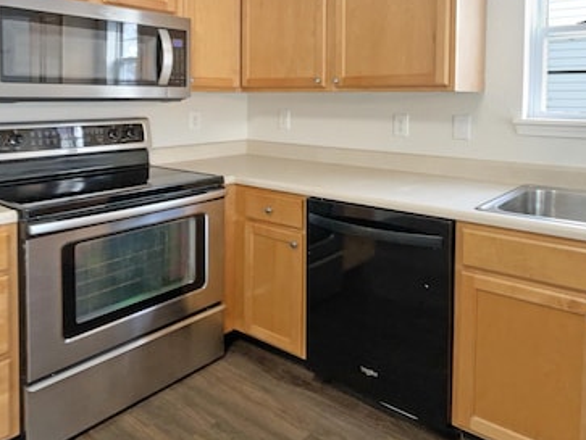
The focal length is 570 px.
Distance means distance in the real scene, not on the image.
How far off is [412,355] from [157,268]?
3.68 ft

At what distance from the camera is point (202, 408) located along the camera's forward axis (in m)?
2.40

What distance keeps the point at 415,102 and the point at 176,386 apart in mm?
1745

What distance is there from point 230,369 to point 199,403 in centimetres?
31

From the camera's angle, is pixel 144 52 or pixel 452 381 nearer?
pixel 452 381

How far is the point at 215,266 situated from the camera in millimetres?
2724

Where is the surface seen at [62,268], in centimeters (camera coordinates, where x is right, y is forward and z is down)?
(-80, 210, 17)

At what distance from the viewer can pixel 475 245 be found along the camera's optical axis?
190cm

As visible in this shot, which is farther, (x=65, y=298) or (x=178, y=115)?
(x=178, y=115)

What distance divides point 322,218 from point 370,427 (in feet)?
2.80

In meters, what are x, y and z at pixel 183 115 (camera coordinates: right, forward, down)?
(-0.61, 3.30, -0.59)

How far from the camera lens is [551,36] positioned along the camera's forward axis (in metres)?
2.38

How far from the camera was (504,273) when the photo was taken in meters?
1.84

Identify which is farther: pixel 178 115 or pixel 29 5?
pixel 178 115

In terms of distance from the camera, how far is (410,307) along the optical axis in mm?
2118

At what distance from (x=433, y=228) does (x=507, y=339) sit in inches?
17.8

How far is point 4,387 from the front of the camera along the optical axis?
2.05m

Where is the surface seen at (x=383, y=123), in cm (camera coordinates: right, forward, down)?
(48, 296, -51)

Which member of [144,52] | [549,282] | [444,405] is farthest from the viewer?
[144,52]

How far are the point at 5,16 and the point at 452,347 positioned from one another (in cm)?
202

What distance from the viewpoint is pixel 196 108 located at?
11.0ft

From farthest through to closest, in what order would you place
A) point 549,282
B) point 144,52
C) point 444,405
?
point 144,52 → point 444,405 → point 549,282

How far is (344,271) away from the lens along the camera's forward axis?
91.9 inches
